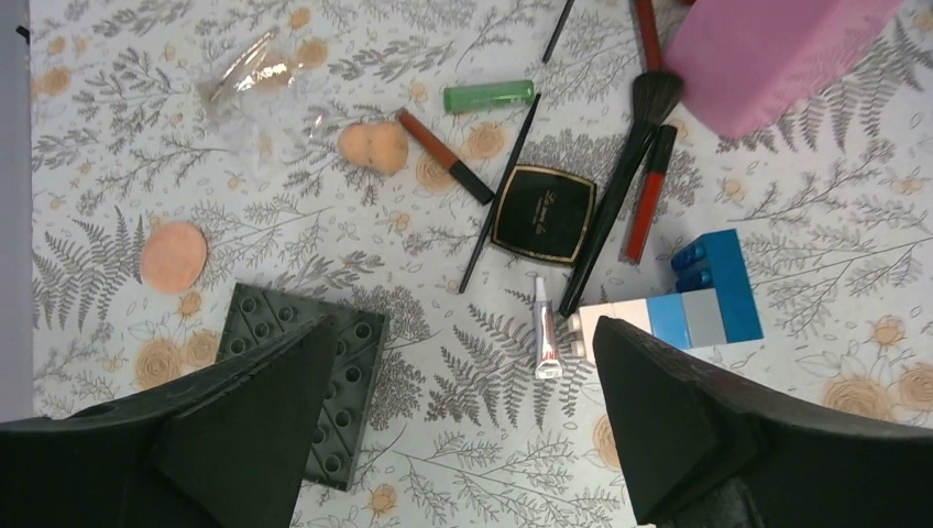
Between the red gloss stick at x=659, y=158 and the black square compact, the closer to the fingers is the black square compact.
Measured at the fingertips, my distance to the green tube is 257 mm.
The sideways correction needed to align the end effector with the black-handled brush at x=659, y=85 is 138 mm right.
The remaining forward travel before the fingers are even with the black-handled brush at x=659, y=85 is 236 mm.
